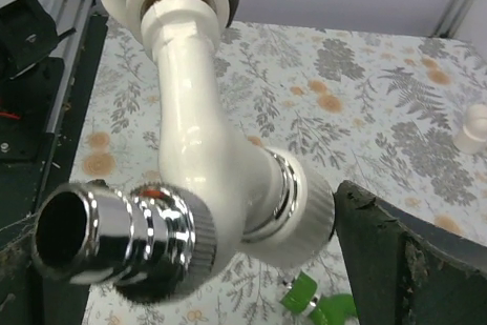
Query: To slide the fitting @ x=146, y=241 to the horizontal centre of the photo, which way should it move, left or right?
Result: Right
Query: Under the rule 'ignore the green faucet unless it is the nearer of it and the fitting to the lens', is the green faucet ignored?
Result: Yes
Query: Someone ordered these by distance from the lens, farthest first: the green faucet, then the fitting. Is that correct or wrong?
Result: Correct
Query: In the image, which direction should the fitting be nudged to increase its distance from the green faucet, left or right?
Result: Left
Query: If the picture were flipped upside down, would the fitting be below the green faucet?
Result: Yes
